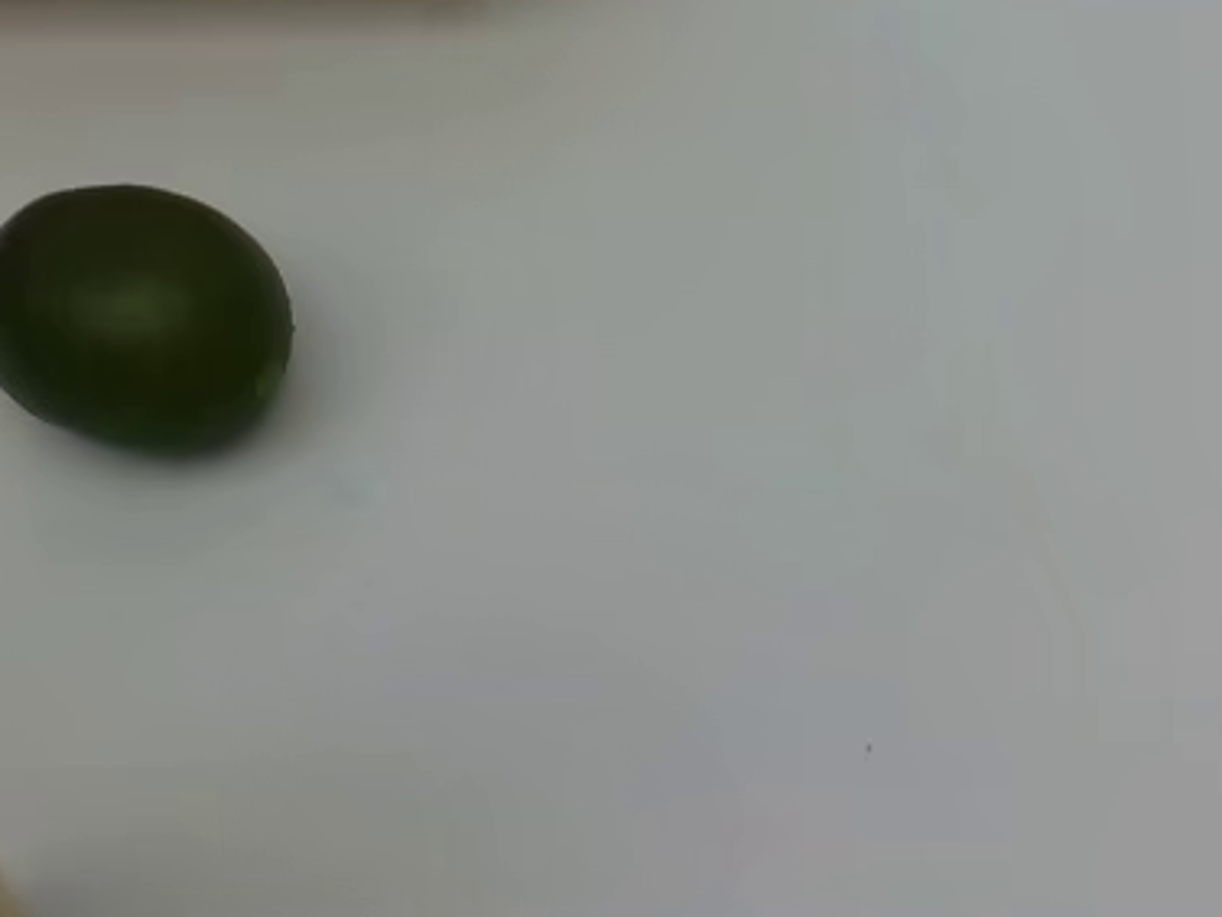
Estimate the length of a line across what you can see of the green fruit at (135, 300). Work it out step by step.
Physical span ≈ 5.6 cm
Edge pixels: (97, 438), (166, 194)
Span in pixels = √((166 − 97)² + (438 − 194)²) = 254 px
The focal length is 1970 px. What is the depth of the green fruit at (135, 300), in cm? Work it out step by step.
Depth = focal length × physical span / span in pixels = 1970 × 5.6 / 254 = 43.4 cm
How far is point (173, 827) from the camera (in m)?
0.40
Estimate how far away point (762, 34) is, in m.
0.55
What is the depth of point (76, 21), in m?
0.56
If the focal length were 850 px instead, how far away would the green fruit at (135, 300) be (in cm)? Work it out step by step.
Depth = focal length × physical span / span in pixels = 850 × 5.6 / 254 = 18.7 cm
